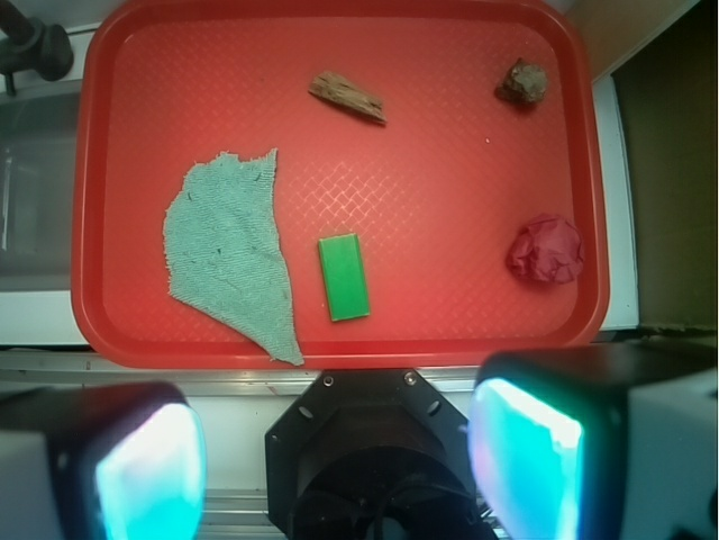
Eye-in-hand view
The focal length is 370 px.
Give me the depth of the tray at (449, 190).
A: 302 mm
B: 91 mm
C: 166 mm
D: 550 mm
A

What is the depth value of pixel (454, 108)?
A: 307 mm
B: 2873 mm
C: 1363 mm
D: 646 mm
A

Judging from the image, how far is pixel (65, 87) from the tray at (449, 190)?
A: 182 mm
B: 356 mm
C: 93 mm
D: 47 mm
B

